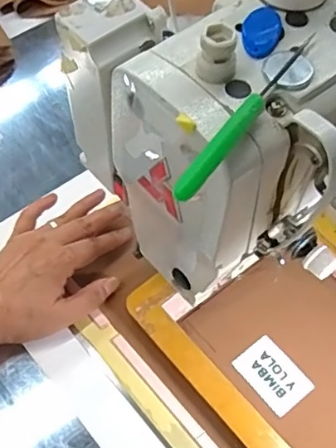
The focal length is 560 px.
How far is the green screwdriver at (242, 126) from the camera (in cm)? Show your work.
Opposite edges: (312, 35), (177, 200)
True size across the line of sight ≈ 9.8 cm
Apparent size = √((312 - 177)² + (200 - 35)²) = 213 px
Distance = focal length × true size / apparent size = 560 × 9.8 / 213 = 25.8 cm
